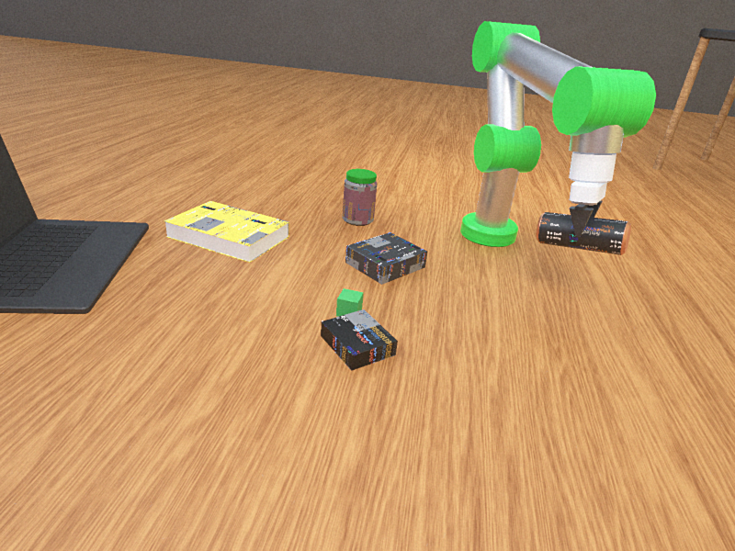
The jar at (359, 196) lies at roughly 1071 mm from the camera.
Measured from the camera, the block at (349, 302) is 766 mm away.
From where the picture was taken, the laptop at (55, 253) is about 860 mm away.
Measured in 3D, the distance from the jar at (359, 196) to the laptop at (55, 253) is 584 mm.
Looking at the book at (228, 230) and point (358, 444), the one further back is the book at (228, 230).
